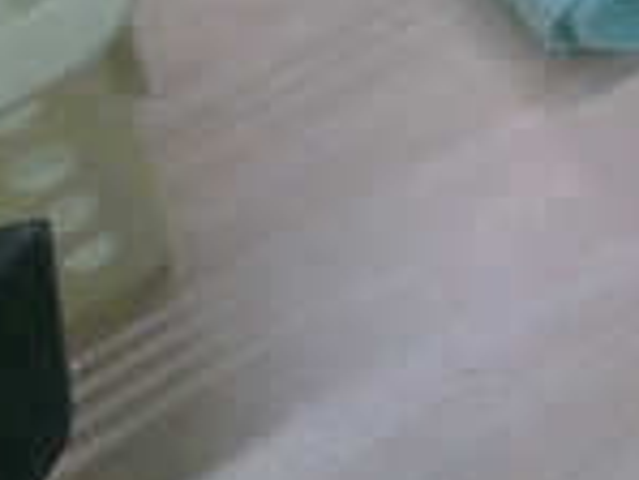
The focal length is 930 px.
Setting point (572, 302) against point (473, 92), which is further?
point (473, 92)

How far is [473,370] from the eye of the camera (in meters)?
0.174

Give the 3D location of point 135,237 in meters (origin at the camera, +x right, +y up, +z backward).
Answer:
(-0.032, 0.001, -0.166)

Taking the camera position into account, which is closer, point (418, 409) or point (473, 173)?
point (418, 409)

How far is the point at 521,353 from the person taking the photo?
0.574 ft

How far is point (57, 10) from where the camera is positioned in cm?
10.5

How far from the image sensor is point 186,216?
190mm

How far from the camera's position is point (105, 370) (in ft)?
0.577

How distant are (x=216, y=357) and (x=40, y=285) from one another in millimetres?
89

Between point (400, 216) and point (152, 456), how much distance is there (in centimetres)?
6.6

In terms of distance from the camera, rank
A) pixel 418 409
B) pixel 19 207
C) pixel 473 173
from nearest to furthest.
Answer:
pixel 19 207
pixel 418 409
pixel 473 173

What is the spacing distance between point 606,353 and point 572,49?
72 millimetres

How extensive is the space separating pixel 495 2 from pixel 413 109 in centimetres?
3.6

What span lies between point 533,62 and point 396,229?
0.172 feet

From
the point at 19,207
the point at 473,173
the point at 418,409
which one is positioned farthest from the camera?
the point at 473,173

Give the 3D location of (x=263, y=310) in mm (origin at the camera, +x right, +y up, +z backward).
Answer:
(-10, -13, -180)

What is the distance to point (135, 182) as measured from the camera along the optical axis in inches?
5.92

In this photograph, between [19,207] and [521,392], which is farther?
[521,392]

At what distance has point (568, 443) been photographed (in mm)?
167

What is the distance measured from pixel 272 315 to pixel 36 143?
2.62 inches

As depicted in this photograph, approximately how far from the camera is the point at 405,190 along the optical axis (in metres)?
0.191

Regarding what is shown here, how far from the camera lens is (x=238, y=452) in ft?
0.554

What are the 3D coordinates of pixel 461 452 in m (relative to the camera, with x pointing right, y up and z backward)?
(0.026, -0.038, -0.167)
